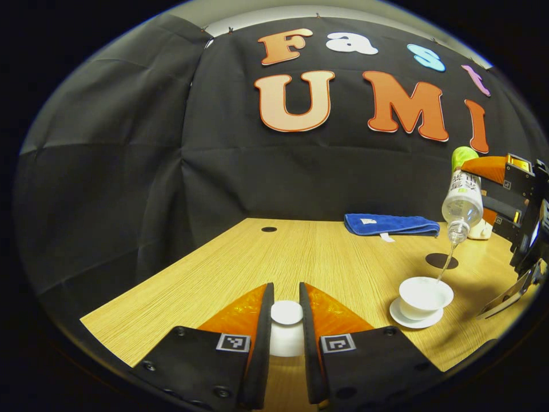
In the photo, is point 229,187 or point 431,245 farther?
point 229,187

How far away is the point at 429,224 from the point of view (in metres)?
0.468

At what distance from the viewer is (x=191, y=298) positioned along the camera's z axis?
247mm

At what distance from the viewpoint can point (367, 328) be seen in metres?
0.070

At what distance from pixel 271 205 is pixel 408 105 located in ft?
2.437

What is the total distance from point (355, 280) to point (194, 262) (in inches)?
14.01

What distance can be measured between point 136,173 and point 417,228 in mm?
968

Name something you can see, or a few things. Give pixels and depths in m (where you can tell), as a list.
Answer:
- dark round coaster (440, 261)
- wooden table (318, 257): 0.428 m
- folded blue cloth (392, 224): 0.550 m
- teacup lid (286, 329): 0.085 m

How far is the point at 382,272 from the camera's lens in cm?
32.3

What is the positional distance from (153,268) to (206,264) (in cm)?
34.1

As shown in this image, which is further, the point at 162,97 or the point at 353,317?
the point at 162,97

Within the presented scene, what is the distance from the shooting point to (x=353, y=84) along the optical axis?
19.80 inches

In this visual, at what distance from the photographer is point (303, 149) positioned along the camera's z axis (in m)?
0.647

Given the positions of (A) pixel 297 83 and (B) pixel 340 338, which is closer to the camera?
(B) pixel 340 338

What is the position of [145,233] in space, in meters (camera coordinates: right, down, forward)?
(-0.443, 0.101, 0.507)

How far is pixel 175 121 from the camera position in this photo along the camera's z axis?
0.572 m

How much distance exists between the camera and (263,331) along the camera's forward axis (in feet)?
0.247

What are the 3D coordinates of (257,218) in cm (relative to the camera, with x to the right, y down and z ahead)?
(-7.4, 6.3, 78.8)
